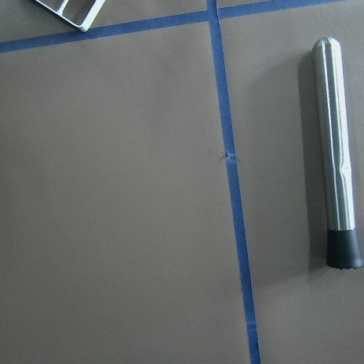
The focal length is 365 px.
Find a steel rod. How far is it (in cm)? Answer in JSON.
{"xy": [337, 151], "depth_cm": 32.8}
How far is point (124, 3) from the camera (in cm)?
34.5
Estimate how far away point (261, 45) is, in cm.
34.2
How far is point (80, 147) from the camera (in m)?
0.36
